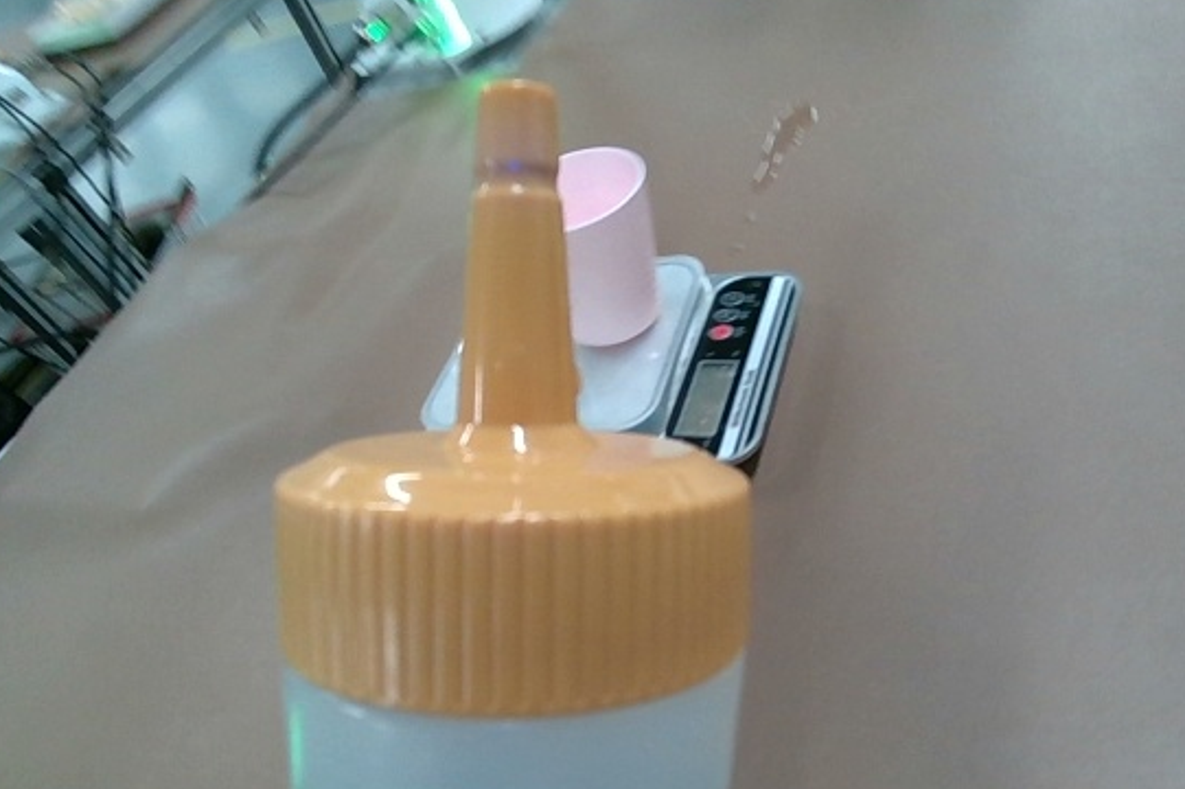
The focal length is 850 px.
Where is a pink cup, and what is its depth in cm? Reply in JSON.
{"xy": [614, 296], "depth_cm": 44.1}
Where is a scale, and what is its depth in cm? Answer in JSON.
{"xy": [697, 382], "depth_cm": 45.6}
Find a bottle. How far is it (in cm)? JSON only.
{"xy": [518, 586], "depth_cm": 7.1}
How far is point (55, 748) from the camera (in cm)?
46.4
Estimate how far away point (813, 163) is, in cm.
58.9
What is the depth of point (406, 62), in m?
0.928
